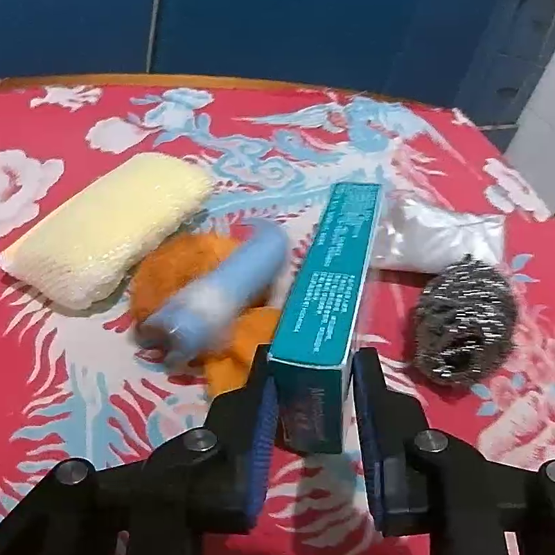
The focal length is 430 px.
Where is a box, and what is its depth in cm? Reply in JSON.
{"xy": [330, 307], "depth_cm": 11.4}
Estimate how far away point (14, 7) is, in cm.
31.8
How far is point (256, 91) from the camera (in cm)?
30.8
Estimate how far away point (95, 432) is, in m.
0.116
